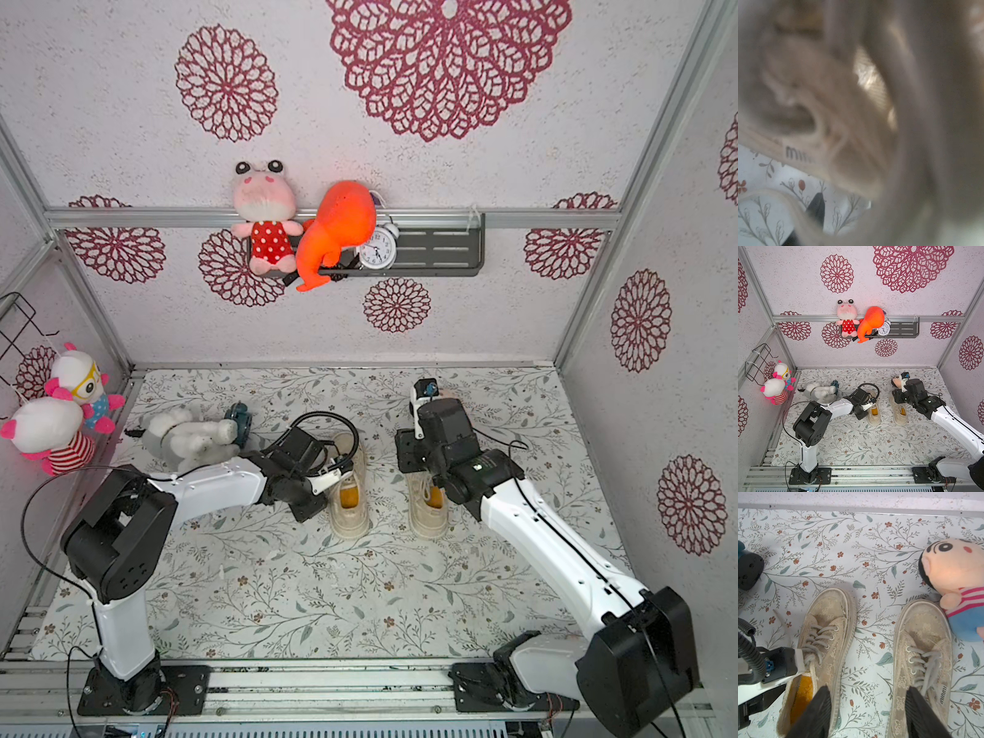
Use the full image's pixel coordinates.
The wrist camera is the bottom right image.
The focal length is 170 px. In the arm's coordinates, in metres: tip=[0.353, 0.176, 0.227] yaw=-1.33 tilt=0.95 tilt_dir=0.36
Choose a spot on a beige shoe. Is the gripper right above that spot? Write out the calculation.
Beige shoe: pixel (827, 621)
Spot straight below the gripper: (889, 695)
Error right in the picture ≈ -0.101 m
Error up in the picture ≈ 0.107 m
Picture right, in the arm's axes = (cos(yaw), sin(yaw)) = (cos(-1.33), sin(-1.33)) = (0.238, -0.971)
Picture up, in the arm's axes = (-sin(yaw), cos(yaw)) = (0.971, 0.238)
Move = error right × picture right + error up × picture up = -0.101 × (0.238, -0.971) + 0.107 × (0.971, 0.238) = (0.080, 0.124) m
New position = tip + move = (0.353, 0.176) + (0.080, 0.124) = (0.433, 0.300) m
Distance to move = √(0.080² + 0.124²) = 0.148 m
Lined up (within 0.02 m)? 0.148 ≥ 0.02, so no
